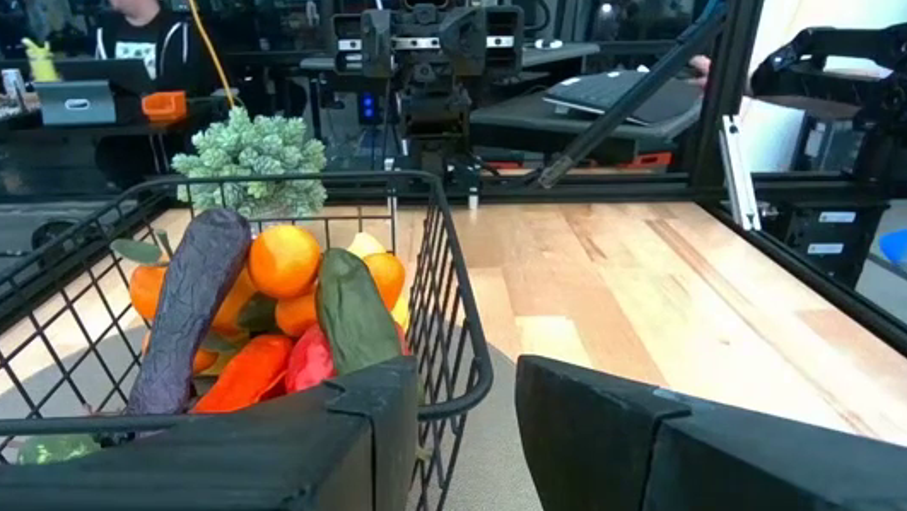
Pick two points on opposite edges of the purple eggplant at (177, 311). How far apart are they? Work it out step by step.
Actual size ≈ 2.7 cm
Edges: (157, 304), (210, 324)
Size in the image = √((210 − 157)² + (324 − 304)²) = 57 px
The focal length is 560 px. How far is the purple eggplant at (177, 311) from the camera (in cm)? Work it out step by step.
Depth = focal length × actual size / size in the image = 560 × 2.7 / 57 = 26.5 cm
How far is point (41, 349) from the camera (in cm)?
44.8
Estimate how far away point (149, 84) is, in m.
1.997
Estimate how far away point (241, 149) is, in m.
0.527
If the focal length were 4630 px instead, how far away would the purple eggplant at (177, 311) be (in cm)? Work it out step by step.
Depth = focal length × actual size / size in the image = 4630 × 2.7 / 57 = 219.3 cm
